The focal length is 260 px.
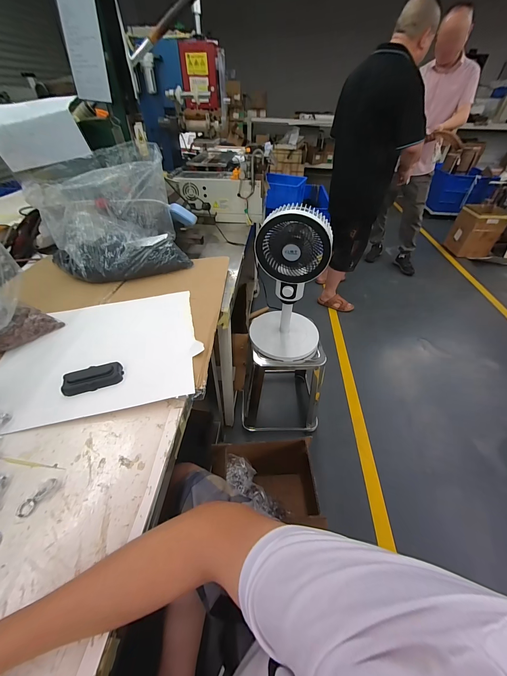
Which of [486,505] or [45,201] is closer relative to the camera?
[45,201]

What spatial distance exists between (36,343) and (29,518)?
393mm

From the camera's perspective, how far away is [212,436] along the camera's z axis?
3.350 ft

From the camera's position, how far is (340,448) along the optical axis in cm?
118.1

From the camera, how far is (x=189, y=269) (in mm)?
888

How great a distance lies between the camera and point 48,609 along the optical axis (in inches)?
10.52

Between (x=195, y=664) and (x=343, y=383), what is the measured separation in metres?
1.218

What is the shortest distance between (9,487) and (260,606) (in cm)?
42.4

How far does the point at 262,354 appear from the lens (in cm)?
97.4

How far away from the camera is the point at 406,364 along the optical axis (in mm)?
1856

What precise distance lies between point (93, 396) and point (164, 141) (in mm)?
1577

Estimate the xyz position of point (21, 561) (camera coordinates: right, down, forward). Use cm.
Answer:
(-30.5, 29.3, 33.9)

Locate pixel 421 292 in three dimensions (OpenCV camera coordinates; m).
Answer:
(1.452, -0.396, 2.236)

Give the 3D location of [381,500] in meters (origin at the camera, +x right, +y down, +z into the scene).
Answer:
(0.521, 0.659, 1.053)

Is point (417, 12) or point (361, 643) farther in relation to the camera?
point (417, 12)

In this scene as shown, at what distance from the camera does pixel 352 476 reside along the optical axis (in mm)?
1116

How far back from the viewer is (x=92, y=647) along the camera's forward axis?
288 millimetres

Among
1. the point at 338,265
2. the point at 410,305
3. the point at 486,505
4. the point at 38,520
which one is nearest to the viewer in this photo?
the point at 38,520

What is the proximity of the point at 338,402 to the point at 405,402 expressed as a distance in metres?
0.380

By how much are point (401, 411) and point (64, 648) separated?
5.026ft

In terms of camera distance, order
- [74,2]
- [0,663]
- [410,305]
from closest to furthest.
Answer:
[0,663] < [74,2] < [410,305]

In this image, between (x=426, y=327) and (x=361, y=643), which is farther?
(x=426, y=327)

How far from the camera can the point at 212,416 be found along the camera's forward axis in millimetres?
1020
